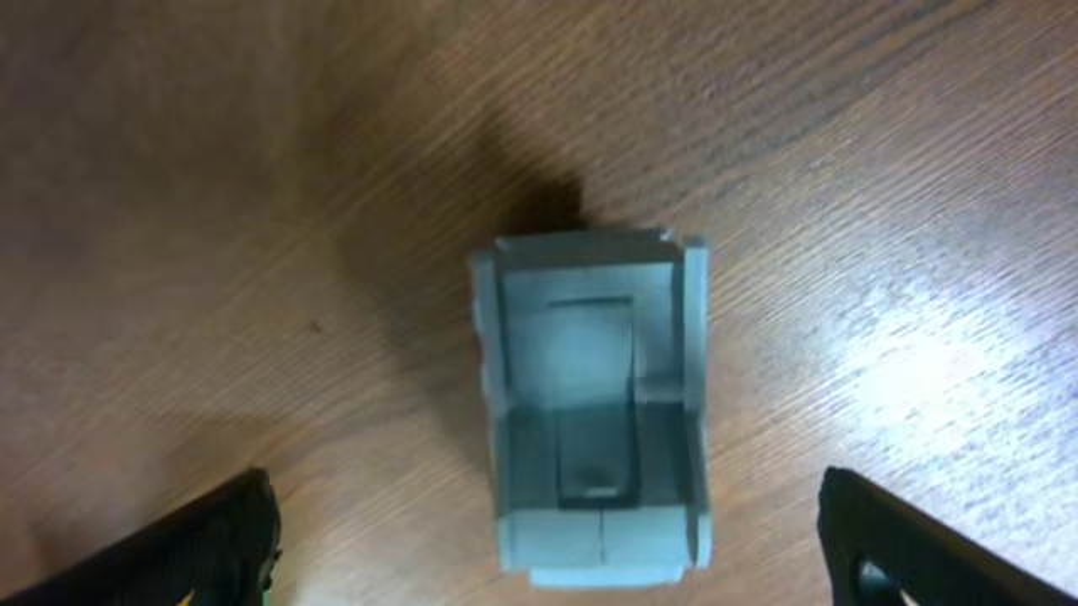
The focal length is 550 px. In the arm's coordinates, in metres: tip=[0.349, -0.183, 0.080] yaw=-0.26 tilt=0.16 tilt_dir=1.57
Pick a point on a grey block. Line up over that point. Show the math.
Grey block: at (590, 308)
Going straight down, the gripper lands at: (538, 434)
Offset right in the image ≈ 0.011 m
Offset up in the image ≈ 0.027 m
Image right, in the arm's axes = (cos(yaw), sin(yaw)) = (cos(-0.26), sin(-0.26)) = (0.966, -0.257)
Image up, in the arm's axes = (-sin(yaw), cos(yaw)) = (0.257, 0.966)
Move = offset right × image right + offset up × image up = 0.011 × (0.966, -0.257) + 0.027 × (0.257, 0.966) = (0.018, 0.023) m
Goal = tip + move = (0.349, -0.183) + (0.018, 0.023) = (0.367, -0.160) m
Distance to move = √(0.018² + 0.023²) = 0.029 m
Lined up before moving (within 0.02 m)? 0.029 ≥ 0.02, so no
